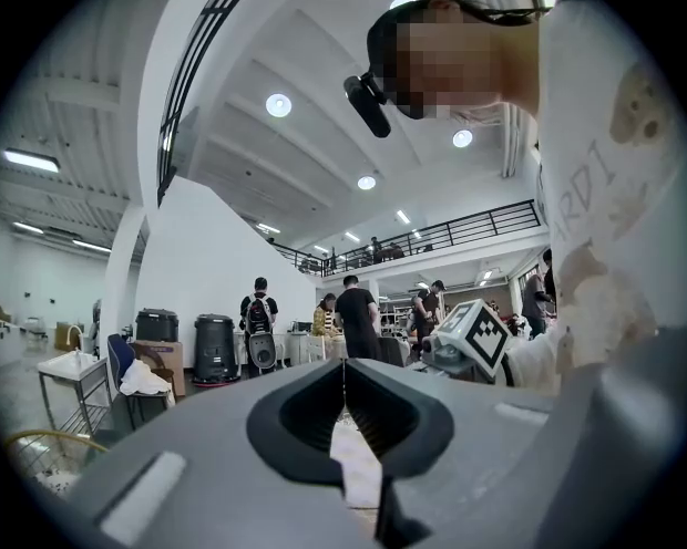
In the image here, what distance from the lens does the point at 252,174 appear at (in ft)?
16.44

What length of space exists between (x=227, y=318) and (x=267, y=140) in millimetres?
5064

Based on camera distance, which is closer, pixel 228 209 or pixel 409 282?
pixel 228 209

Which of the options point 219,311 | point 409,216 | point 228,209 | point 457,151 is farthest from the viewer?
point 409,216

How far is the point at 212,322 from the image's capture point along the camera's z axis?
76.90 inches

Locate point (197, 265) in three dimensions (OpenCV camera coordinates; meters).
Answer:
(-2.647, -0.177, 2.465)

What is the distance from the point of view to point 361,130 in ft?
12.79

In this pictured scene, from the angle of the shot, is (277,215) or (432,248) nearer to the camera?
(432,248)

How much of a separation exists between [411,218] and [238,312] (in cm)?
747.5

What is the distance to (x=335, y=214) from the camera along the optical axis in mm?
7406

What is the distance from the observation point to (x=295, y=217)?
7570 millimetres

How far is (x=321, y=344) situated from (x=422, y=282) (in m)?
5.55

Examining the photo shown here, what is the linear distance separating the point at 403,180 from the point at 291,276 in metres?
5.24

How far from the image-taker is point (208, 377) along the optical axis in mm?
1715

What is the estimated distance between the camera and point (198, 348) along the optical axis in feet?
5.77

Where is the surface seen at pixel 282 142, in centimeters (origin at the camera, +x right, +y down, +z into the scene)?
(-184.0, -400.8, 410.1)

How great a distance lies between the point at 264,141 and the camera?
3.96m

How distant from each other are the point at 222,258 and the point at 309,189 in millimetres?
4511

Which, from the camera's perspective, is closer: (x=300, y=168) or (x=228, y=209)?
(x=228, y=209)

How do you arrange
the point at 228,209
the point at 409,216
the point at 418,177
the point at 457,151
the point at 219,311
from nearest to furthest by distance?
the point at 219,311
the point at 228,209
the point at 457,151
the point at 418,177
the point at 409,216

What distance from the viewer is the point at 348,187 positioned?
19.984ft

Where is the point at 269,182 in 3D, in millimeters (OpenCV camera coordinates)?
(-2735, -3464, 5474)

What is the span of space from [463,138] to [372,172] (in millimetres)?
3169
